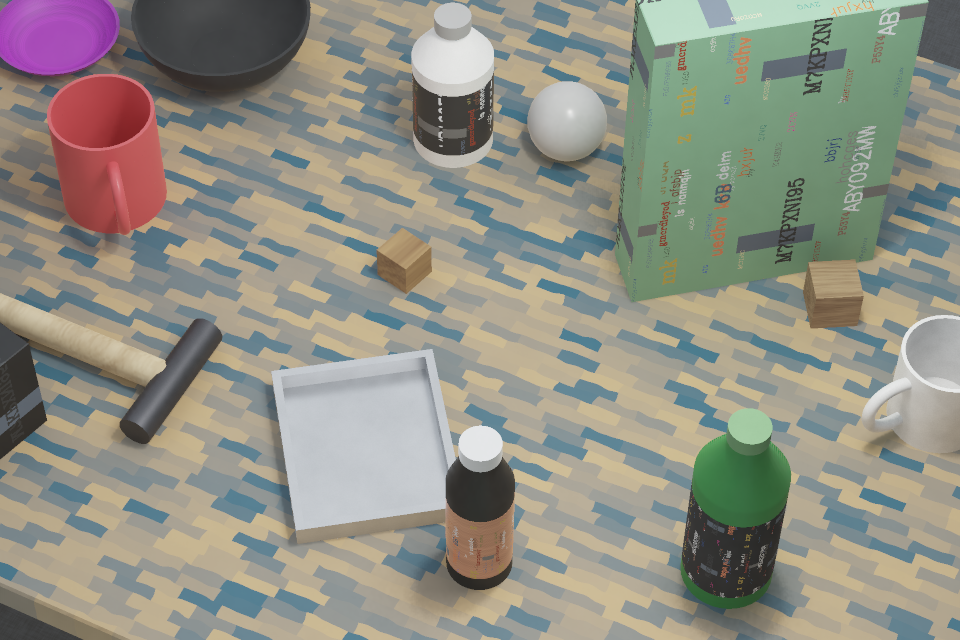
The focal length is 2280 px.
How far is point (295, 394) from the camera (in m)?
1.77
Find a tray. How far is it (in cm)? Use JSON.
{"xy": [364, 445], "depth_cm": 173.7}
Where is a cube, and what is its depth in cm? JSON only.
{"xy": [404, 260], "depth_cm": 181.5}
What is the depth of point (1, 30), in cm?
199.7
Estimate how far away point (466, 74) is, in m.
1.84
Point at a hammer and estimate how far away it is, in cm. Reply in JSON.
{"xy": [122, 360], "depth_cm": 176.0}
